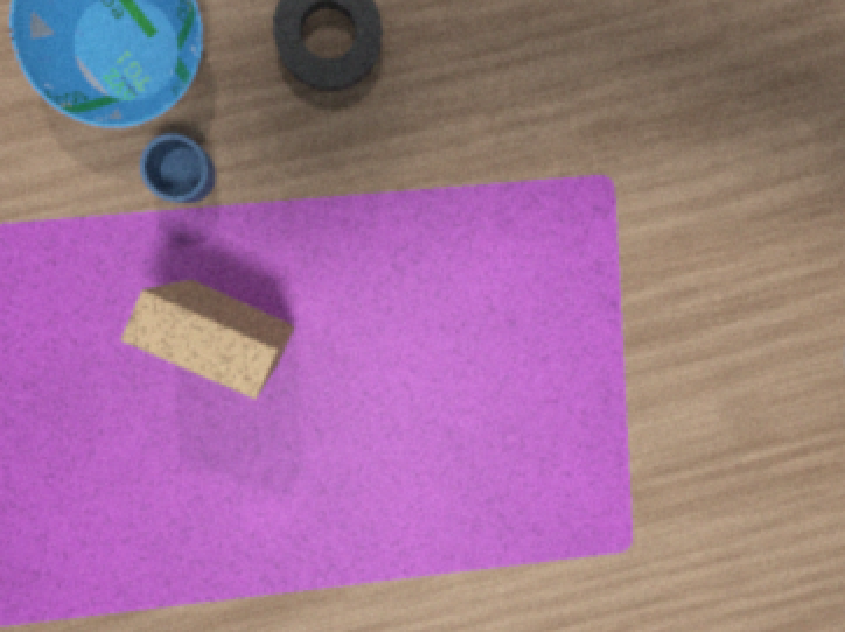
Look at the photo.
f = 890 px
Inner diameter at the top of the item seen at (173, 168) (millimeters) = 31
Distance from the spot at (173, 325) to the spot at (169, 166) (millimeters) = 155
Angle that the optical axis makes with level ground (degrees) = 84
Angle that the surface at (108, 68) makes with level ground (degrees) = 0
